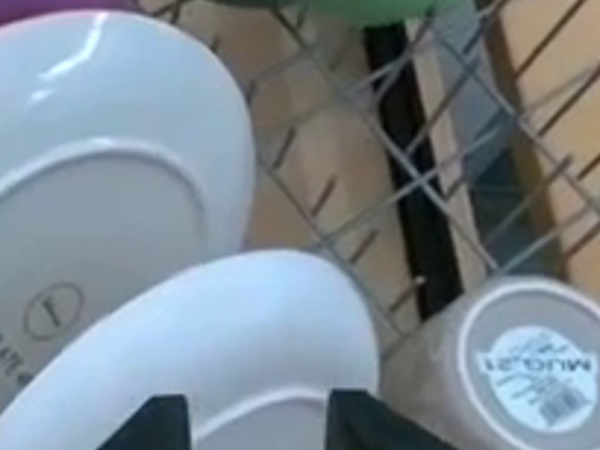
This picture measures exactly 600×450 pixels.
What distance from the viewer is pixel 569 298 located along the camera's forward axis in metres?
0.431

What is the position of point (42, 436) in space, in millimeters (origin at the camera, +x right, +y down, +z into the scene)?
(-72, 59, 255)

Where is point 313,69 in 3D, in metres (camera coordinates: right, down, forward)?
(0.005, -0.093, 0.591)

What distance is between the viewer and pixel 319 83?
58.8 cm

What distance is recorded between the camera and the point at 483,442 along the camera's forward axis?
1.268ft

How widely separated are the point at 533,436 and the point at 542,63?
317mm

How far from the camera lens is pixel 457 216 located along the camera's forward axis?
1.856ft

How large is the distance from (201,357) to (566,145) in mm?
390

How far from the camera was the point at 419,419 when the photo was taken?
1.342ft

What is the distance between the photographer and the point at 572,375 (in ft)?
1.351

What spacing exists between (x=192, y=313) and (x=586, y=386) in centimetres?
19.9

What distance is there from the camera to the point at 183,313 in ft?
0.918

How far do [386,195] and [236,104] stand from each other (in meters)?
0.205

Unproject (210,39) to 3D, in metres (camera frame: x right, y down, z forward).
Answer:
(-0.056, -0.111, 0.583)

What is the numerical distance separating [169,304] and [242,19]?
35.1cm

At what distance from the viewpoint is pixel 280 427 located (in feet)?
1.058

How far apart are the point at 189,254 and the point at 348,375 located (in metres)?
0.079

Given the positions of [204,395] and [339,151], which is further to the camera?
[339,151]

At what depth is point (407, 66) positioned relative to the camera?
0.598m

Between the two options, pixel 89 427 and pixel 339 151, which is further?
pixel 339 151

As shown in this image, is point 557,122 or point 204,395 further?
point 557,122
